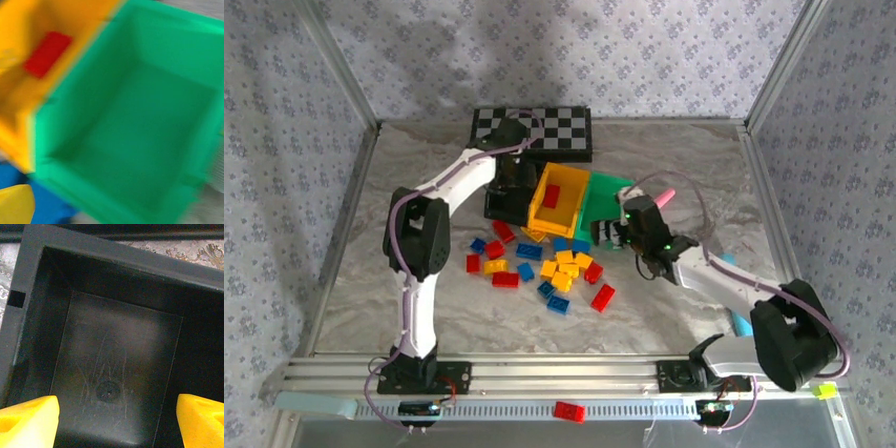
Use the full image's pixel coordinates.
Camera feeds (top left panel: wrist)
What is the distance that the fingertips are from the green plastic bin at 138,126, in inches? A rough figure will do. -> 5
